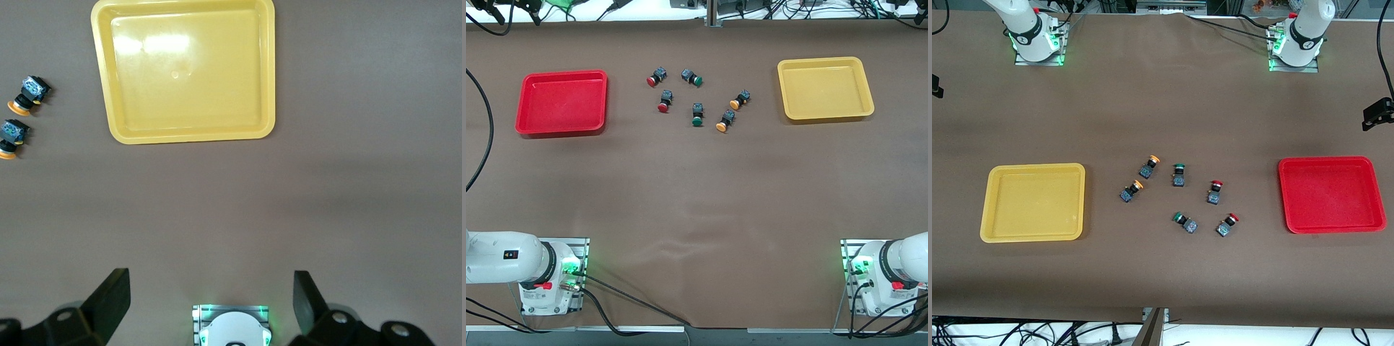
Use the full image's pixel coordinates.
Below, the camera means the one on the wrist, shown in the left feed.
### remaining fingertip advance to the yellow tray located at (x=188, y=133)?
0.425 metres

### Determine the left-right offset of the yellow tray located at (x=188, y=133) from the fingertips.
Left by 0.077 metres

